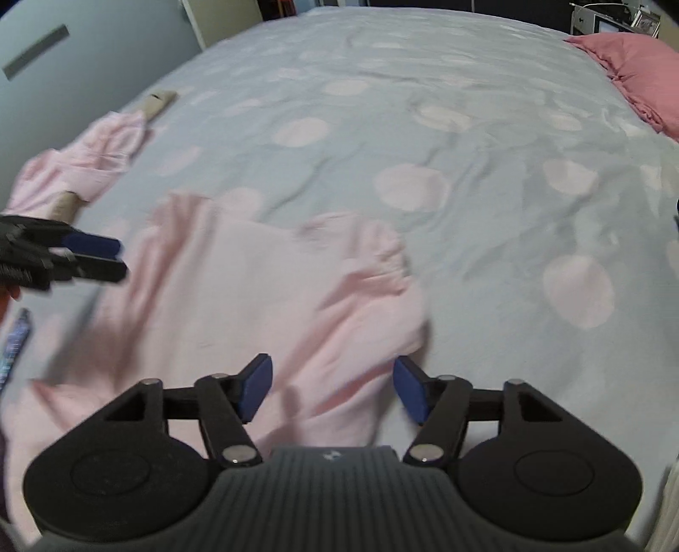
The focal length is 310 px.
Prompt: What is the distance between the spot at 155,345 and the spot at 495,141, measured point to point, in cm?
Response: 39

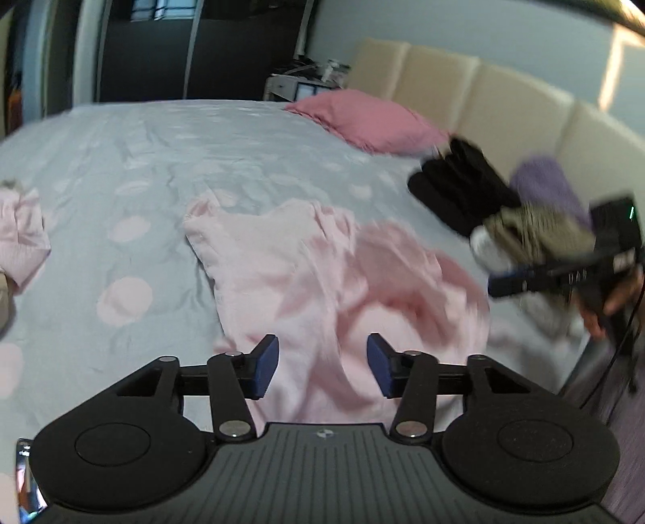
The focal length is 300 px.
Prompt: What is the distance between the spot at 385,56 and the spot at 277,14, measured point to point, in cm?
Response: 105

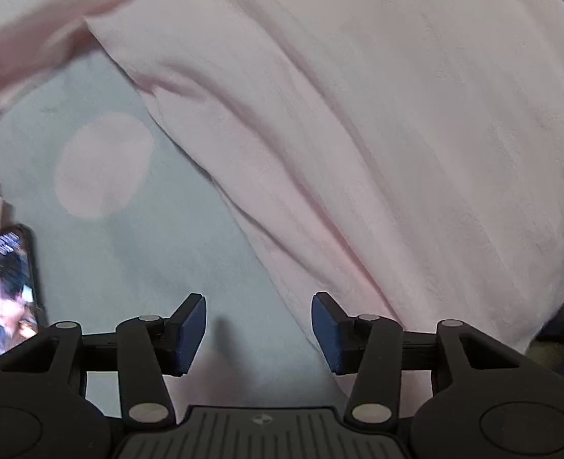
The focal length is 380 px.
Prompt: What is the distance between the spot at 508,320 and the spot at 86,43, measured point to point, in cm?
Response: 34

